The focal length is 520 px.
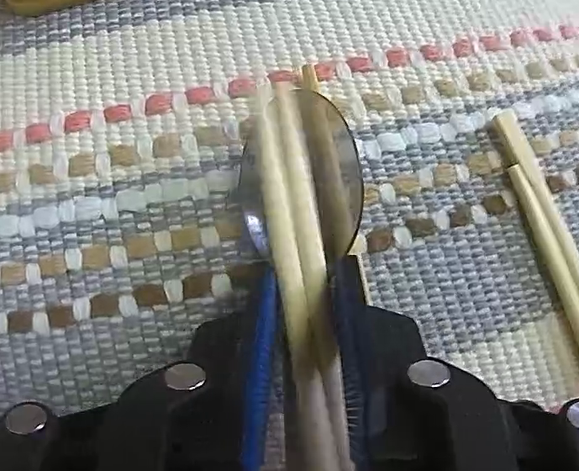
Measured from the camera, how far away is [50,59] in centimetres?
14.7

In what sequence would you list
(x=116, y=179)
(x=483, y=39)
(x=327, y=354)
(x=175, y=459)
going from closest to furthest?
(x=175, y=459)
(x=327, y=354)
(x=116, y=179)
(x=483, y=39)

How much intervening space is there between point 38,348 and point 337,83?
118 mm

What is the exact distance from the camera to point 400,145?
0.152m

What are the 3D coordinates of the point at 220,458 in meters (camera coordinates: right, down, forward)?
(-0.010, 0.034, 0.073)

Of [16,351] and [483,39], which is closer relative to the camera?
[16,351]

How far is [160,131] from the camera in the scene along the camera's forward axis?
0.477 ft

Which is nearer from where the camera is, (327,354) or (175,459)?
(175,459)

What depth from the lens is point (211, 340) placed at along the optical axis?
98 millimetres

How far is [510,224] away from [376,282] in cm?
4.7

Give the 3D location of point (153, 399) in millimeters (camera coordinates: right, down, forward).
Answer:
(-22, 27, 79)

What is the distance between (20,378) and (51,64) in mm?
97

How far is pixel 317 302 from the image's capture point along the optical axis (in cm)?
12.5

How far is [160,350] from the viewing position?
132 millimetres

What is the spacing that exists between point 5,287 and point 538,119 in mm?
177

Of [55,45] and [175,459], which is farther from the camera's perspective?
[55,45]

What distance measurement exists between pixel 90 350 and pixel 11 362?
0.95 inches

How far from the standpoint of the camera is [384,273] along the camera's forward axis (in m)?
0.142

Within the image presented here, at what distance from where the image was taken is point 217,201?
14.3 centimetres

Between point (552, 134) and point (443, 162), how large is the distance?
4.5 centimetres

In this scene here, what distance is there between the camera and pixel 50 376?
126mm

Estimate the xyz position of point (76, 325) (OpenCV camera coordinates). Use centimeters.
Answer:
(-5.7, 2.6, 13.0)

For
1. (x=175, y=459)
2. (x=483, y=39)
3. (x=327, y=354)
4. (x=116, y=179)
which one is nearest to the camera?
(x=175, y=459)
